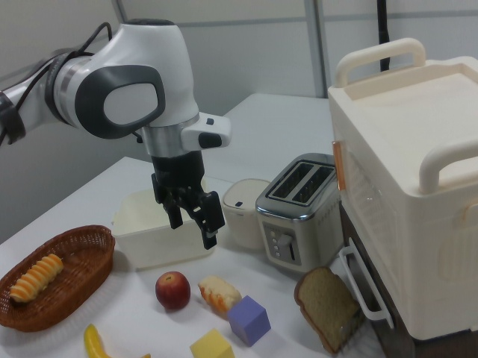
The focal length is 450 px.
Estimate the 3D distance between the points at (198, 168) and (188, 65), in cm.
15.1
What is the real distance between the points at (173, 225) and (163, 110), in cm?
24.7
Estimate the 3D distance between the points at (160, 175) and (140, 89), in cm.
15.9
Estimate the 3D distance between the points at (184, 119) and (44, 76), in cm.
19.0
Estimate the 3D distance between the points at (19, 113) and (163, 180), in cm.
21.0
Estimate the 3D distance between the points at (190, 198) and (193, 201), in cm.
0.7
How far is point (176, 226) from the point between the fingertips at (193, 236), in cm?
4.4
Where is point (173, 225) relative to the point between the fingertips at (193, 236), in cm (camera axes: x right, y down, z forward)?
-3.7, -1.5, 2.1
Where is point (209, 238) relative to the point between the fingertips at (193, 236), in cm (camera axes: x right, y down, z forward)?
3.0, -0.3, -5.3
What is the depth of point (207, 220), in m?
0.67
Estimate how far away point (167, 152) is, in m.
0.63
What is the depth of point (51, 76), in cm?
58.3
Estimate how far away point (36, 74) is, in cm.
60.3
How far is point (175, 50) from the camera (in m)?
0.58
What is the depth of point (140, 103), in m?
0.55
